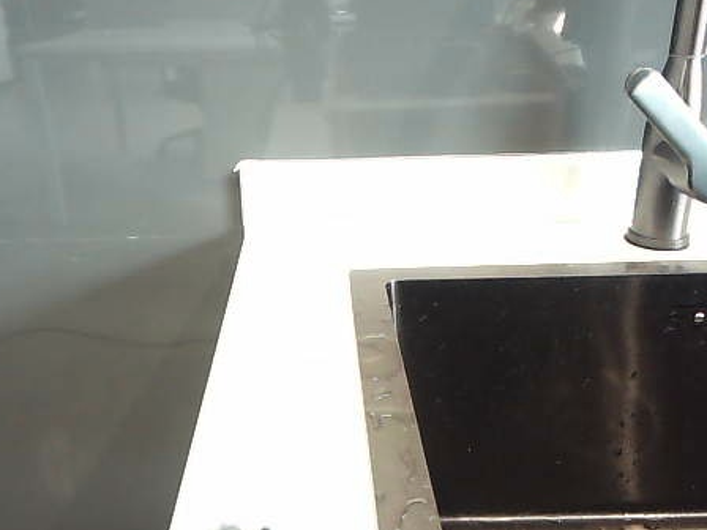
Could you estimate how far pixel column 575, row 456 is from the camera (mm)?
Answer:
561 mm
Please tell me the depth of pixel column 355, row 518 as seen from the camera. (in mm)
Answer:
285 mm
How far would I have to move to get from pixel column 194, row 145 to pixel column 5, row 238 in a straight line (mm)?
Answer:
198 mm
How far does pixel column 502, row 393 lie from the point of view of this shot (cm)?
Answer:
53.9 cm
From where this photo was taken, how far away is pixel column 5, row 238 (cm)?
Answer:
64.3 cm
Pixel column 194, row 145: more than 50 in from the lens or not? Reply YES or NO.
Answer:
NO
